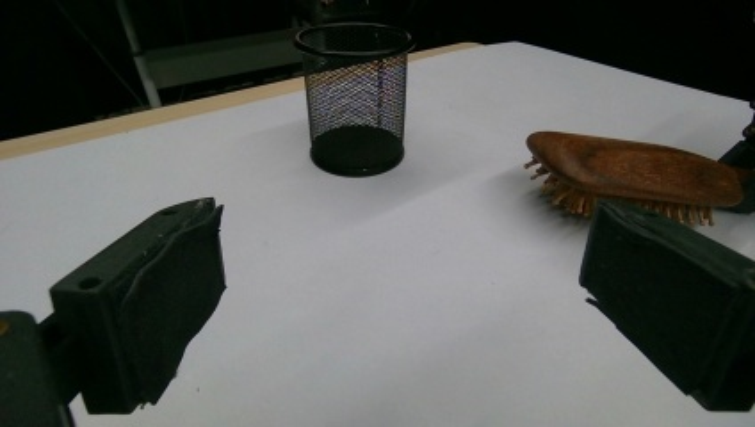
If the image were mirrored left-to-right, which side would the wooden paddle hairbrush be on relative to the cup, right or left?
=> left
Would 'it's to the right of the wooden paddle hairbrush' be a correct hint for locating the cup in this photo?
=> no
